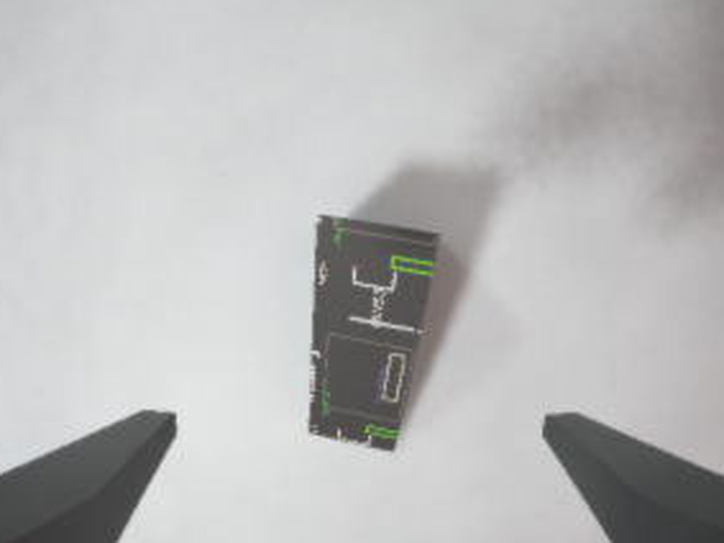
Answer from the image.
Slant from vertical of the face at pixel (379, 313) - 65 degrees
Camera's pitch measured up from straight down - 9 degrees
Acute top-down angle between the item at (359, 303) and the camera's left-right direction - 80 degrees
